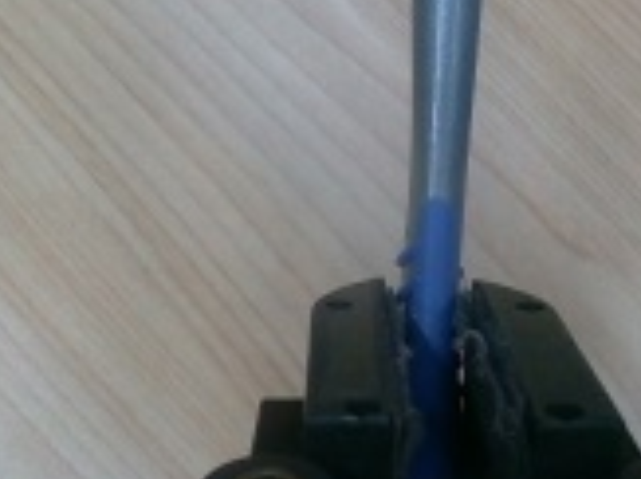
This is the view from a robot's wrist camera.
Prompt: Where along the depth axis is the pen near (450, 41), counting from the camera?
Options: 47 mm | 25 mm | 89 mm | 170 mm
Response: 89 mm

Prompt: Give me the depth of pixel (167, 41).
Options: 76 mm | 210 mm | 107 mm | 150 mm
Response: 210 mm

Prompt: Pixel (387, 5) and pixel (163, 398): which of them is farther from the lens?
Options: pixel (387, 5) | pixel (163, 398)
Response: pixel (387, 5)

Prompt: Let me know the depth of pixel (167, 174).
Options: 110 mm | 365 mm | 200 mm | 60 mm
Response: 200 mm

Prompt: So how far away from us is pixel (580, 9) in this picture?
Options: 87 mm | 139 mm | 220 mm
Response: 220 mm

Prompt: Guess how far pixel (182, 425) is from the lens.
Options: 387 mm | 86 mm | 183 mm | 41 mm
Response: 183 mm

Prompt: what's the real distance the pen near (450, 41) to pixel (163, 398)
Options: 63 mm | 228 mm | 120 mm | 33 mm
Response: 120 mm

